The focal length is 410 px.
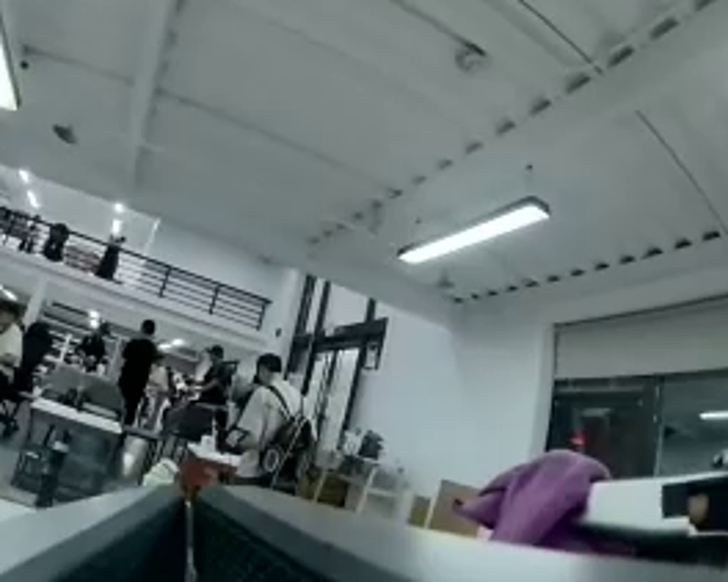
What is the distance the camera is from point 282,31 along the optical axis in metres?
1.817

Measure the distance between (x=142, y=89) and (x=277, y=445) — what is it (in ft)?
7.438

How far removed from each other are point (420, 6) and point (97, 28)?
63.87 inches

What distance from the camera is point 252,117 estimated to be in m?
2.425

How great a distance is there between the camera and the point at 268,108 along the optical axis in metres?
2.363

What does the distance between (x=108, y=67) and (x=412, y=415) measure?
455.8 cm

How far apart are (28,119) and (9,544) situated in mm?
3630

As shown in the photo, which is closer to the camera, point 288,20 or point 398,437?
point 288,20

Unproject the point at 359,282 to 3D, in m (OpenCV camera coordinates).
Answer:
(-0.038, -0.084, 4.449)

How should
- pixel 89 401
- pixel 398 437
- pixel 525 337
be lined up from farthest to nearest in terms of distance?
pixel 398 437
pixel 525 337
pixel 89 401

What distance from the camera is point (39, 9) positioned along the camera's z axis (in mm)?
1477

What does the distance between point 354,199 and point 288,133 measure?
2.829 ft

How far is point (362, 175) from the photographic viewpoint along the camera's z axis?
297.5 centimetres

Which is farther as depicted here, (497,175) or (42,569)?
(497,175)

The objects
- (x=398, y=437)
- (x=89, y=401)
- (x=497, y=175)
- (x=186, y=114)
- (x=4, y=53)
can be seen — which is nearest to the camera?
(x=4, y=53)

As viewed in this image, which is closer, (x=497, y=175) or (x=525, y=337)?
(x=497, y=175)

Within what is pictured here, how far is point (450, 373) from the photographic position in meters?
4.855

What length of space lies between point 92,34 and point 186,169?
55.07 inches

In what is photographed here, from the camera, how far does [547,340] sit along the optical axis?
4266 millimetres

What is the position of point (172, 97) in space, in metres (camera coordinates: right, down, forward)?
(-1.095, -1.227, 2.250)

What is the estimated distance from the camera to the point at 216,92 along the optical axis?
221.7 cm

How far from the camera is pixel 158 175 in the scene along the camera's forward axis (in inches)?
123.22

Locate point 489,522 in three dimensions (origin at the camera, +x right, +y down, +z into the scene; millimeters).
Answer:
(85, 138, 256)
